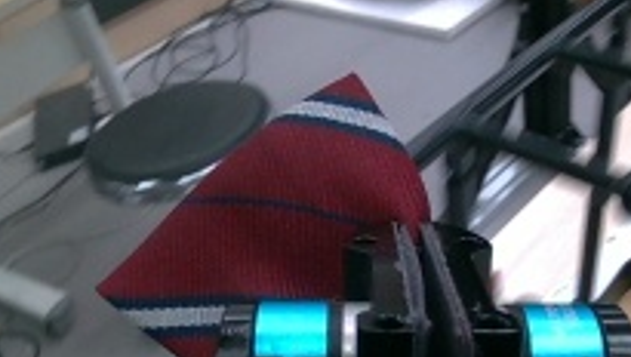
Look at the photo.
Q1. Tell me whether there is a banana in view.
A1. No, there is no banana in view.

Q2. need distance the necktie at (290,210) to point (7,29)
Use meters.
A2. 1.75 m

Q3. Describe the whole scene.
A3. A gripper with black jaws and shiny blue parts is in the foreground, next to a dark red striped necktie. Behind it is a gray tabletop with a round base, some loose cables and a small dark box. Black metal framing is visible on the right.

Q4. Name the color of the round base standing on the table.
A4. The round base is black.

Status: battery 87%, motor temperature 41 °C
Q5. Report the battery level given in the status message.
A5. 87%

